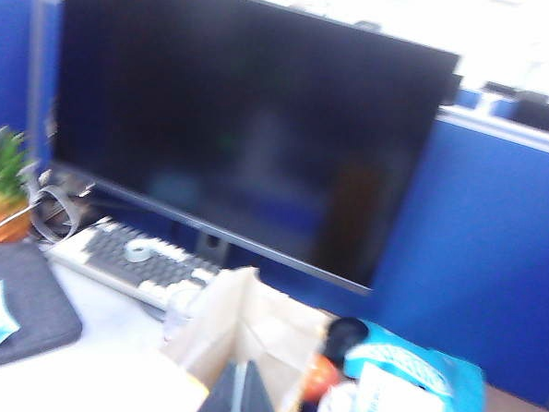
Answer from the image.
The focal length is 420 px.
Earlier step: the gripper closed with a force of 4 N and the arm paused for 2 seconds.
How far from the camera would you say the point at (246, 327) is (m)?
Answer: ~0.410 meters
What's the z-distance of the spot at (513, 62) from the camera (m)?
Answer: ~4.205 meters
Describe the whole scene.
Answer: A large monitor with a dark screen stands on a white desk in front of a blue partition, with a keyboard below it. An open paper bag sits in the foreground, next to a blue package and some round red and black items. A plant-like object and a dark grey item are at the left edge, and the image is blurry and tilted.
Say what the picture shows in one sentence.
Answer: The picture shows a blurry, tilted view of an office desk with a monitor, a keyboard, an open paper bag and a blue package.
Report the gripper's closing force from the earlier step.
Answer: 4 N
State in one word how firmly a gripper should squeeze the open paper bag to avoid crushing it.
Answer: Gently
Which is nearer to the camera, would you say: the spot at (435, 78) or the spot at (378, 212)?
Answer: the spot at (435, 78)
